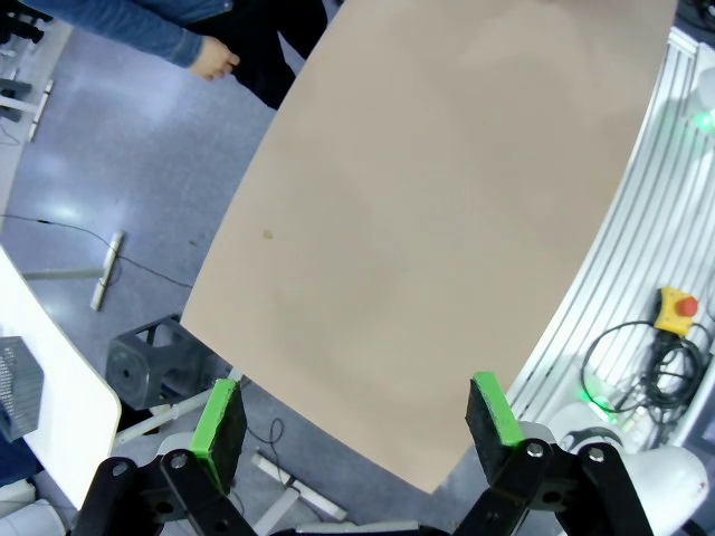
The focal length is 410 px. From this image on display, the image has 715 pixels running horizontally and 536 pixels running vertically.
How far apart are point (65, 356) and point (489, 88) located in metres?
1.218

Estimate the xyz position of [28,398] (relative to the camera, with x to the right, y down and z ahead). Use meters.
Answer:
(-1.023, 0.381, 0.921)

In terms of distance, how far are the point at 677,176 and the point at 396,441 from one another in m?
0.774

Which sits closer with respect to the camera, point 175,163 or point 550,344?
point 550,344

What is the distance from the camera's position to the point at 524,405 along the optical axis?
0.737 m

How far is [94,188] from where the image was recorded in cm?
201.0

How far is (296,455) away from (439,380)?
1281 millimetres

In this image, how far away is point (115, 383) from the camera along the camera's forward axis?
146.8 centimetres

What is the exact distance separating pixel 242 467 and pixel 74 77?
2.743 meters

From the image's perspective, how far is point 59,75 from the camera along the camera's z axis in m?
2.156

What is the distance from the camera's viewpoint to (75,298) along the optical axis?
81.76 inches

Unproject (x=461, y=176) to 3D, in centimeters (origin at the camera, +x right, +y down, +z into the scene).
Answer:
(16.9, -16.0, 62.7)

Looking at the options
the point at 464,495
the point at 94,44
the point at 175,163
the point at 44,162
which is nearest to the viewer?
the point at 464,495

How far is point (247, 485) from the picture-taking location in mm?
1742

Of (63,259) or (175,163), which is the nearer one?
(175,163)

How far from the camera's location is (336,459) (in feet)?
5.363

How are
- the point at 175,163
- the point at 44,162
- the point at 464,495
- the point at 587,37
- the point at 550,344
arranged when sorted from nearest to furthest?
the point at 587,37 → the point at 550,344 → the point at 464,495 → the point at 175,163 → the point at 44,162

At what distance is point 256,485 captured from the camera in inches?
67.99

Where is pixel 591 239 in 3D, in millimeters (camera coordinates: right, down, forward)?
(375, -58, 573)

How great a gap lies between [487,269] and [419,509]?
1.386 meters

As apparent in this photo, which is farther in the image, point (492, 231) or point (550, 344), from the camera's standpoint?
point (550, 344)

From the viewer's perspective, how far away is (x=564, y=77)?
1.873 ft

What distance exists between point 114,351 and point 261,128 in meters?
1.154
